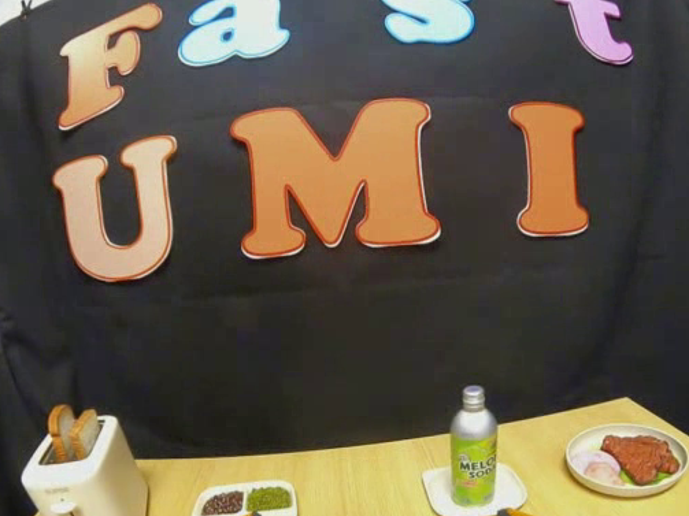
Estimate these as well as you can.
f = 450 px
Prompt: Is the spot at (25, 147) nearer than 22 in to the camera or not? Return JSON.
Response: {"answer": false}

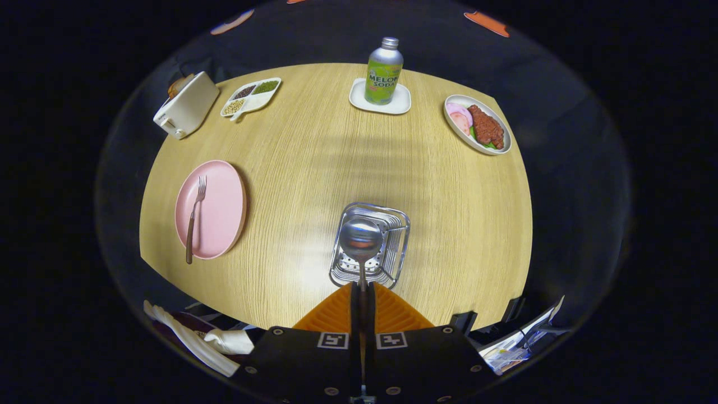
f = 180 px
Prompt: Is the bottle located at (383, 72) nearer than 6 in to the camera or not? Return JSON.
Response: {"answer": false}

